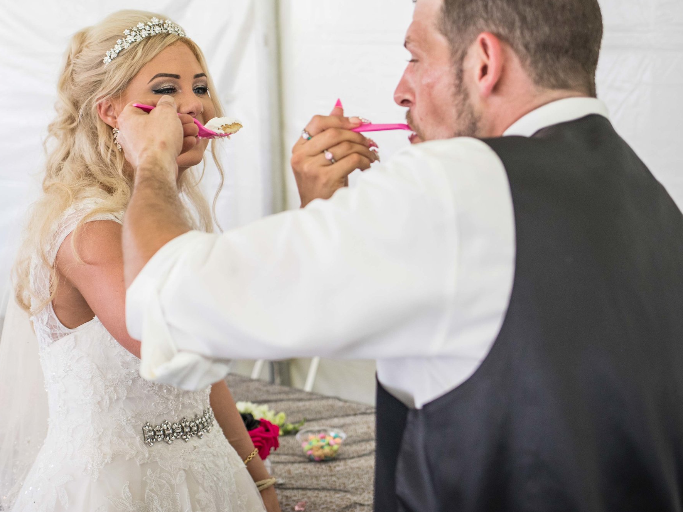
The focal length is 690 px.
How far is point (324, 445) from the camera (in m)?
2.56
